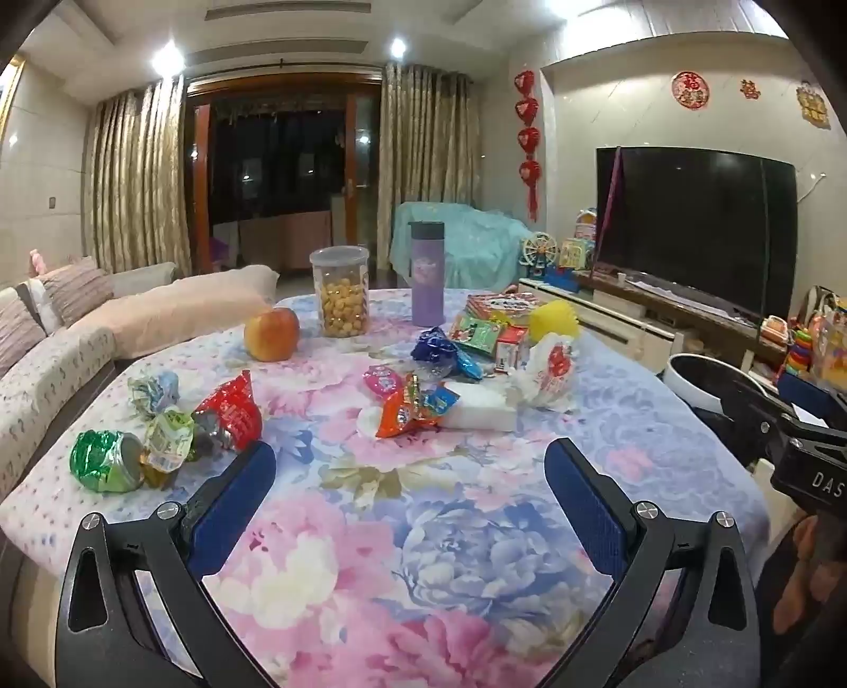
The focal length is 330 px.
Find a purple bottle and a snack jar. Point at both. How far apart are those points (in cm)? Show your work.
Purple bottle: pixel (427, 235), depth ≈ 55.2 cm
Snack jar: pixel (339, 268), depth ≈ 52.1 cm
Gap in the image plane ≈ 16.3 cm
Depth gap = 55.2 - 52.1 = 3.1 cm
Distance = √(gap in the image plane² + depth gap²) = √(16.3² + 3.1²) = 16.6 cm
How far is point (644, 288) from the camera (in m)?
1.276
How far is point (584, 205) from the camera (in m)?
1.807
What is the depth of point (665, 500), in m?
0.196
